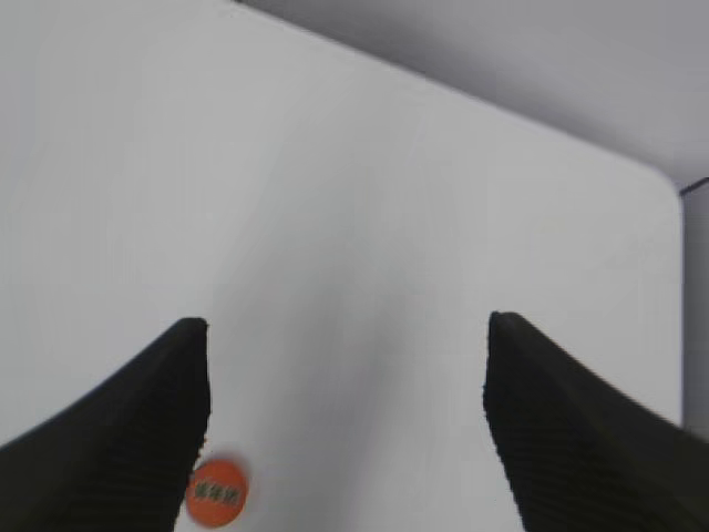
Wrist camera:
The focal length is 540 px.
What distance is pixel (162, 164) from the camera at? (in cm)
30.7 centimetres or so.

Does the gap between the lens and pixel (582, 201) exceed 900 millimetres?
Nope.

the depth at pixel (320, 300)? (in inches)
12.0 inches or so.

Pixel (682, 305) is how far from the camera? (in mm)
About 363 millimetres from the camera.

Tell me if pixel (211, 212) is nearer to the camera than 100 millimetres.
Nope.

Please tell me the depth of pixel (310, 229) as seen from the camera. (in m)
The depth is 0.316 metres.

